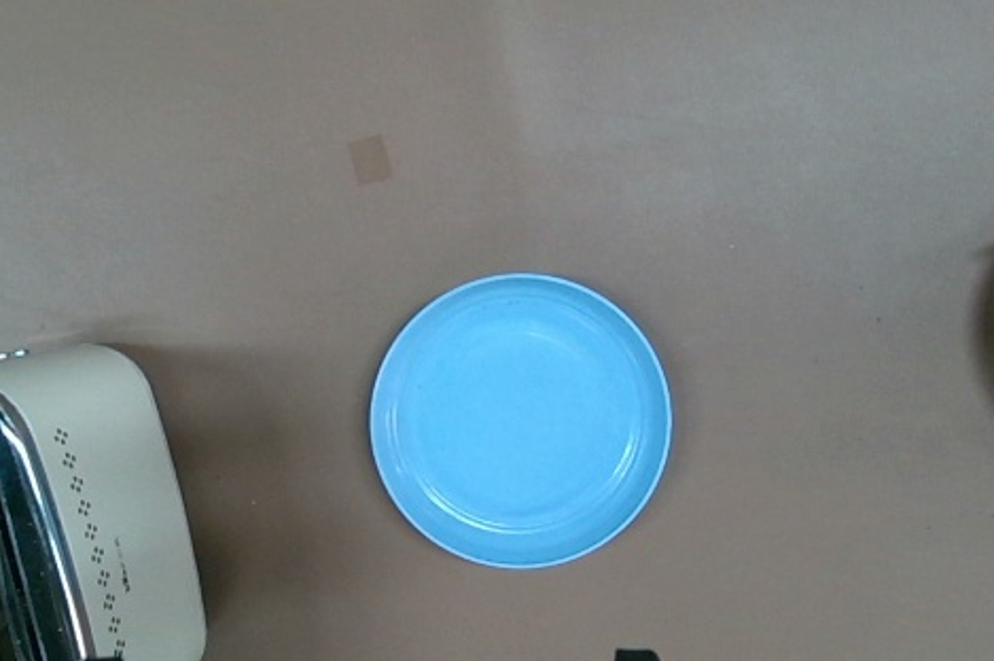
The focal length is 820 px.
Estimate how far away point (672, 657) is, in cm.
58.2
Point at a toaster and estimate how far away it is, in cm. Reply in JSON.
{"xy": [96, 477], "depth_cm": 45.0}
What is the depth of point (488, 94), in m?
0.543
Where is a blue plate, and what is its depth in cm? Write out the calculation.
Pixel: (520, 420)
Edge pixels: (369, 421), (672, 421)
Size in pixels = 672 − 369 = 303 px
Physical size ≈ 20.0 cm
Distance = focal length × physical size / size in pixels = 820 × 20.0 / 303 = 54.1 cm
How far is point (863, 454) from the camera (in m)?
0.561
